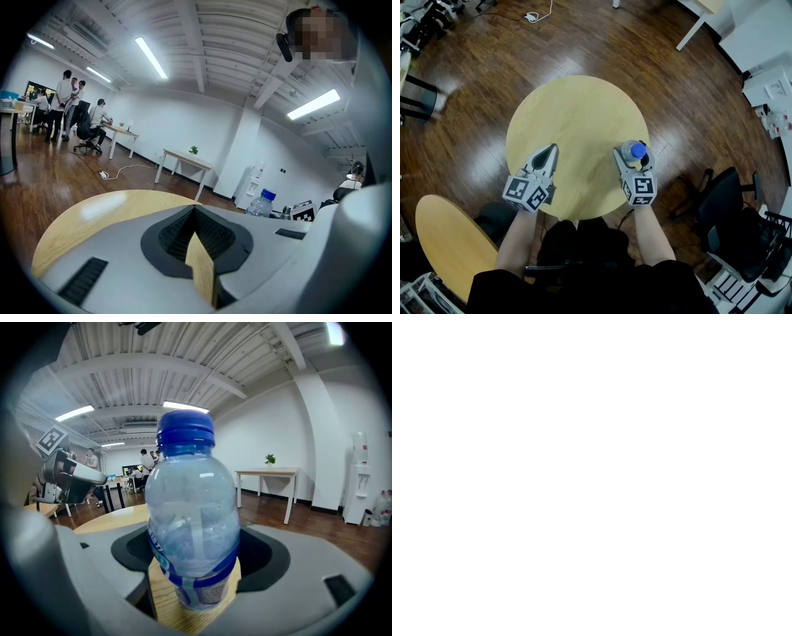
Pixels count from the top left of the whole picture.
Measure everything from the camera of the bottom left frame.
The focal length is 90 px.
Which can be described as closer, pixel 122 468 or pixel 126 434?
pixel 126 434

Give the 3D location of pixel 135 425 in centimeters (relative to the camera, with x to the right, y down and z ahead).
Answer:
(-230.6, -193.0, 285.6)

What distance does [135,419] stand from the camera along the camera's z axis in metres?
2.86

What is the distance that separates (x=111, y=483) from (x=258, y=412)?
3622 millimetres

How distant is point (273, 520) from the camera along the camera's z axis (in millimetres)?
1130

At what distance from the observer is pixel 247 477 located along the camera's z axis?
2476 millimetres

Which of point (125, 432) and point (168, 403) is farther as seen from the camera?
point (125, 432)

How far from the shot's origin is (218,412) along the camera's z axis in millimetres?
2895

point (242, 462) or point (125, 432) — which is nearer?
point (242, 462)

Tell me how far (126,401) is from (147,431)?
2.05m

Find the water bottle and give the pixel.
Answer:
[192,524]

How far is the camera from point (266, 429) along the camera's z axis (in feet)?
5.71

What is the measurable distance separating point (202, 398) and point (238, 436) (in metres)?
1.59

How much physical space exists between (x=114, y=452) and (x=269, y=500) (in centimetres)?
676.5

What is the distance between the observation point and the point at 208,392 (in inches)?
81.09

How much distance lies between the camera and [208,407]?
2845 millimetres

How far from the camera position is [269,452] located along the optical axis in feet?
5.97

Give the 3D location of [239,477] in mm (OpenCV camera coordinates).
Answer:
(814, 3, 1674)
